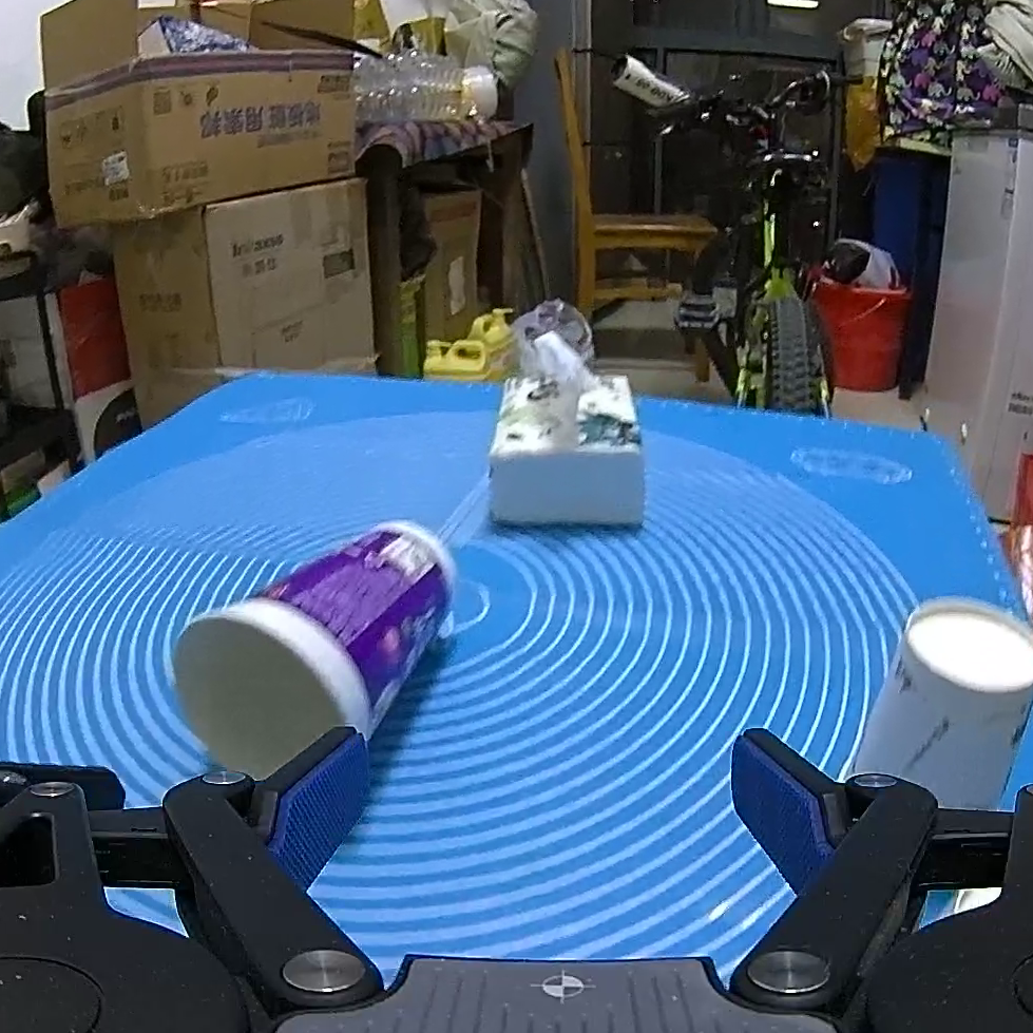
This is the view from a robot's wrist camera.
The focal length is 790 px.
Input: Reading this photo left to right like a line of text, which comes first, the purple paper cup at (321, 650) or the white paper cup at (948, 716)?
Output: The purple paper cup.
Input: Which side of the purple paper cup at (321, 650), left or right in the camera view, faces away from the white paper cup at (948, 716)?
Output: Left.
